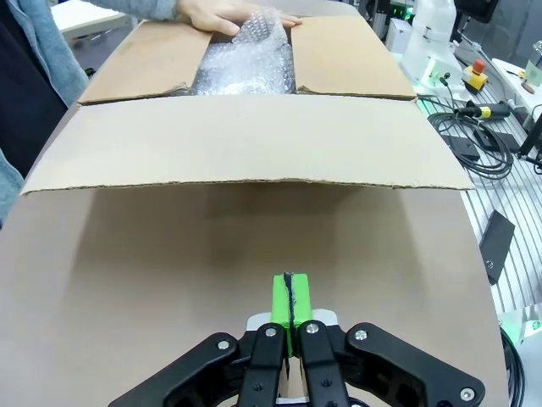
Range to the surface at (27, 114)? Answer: 15.0 inches
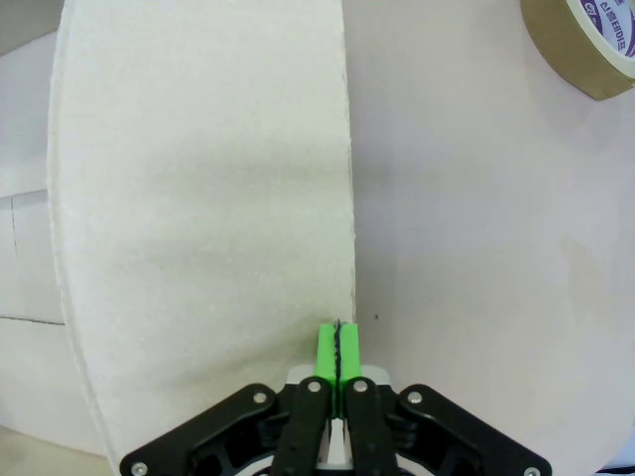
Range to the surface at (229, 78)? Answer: 4.7 inches
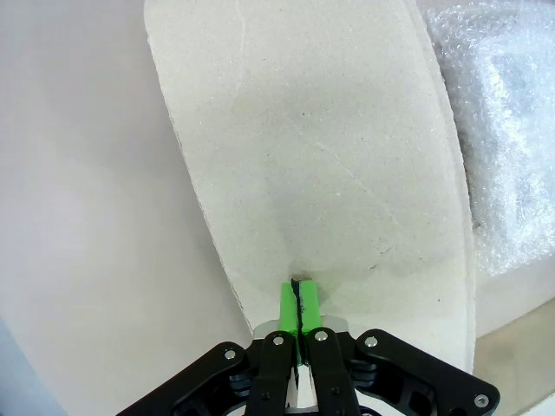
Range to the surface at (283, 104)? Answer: 5.0 inches
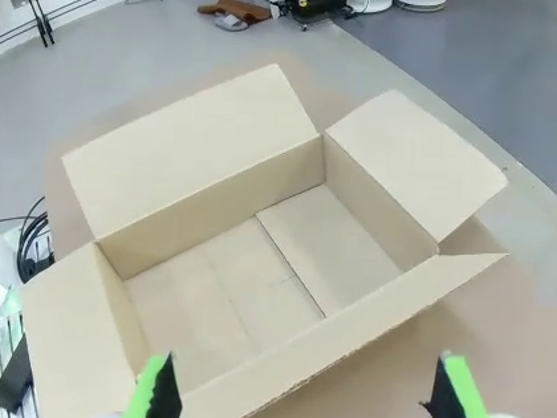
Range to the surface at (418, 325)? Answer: 22.0 inches
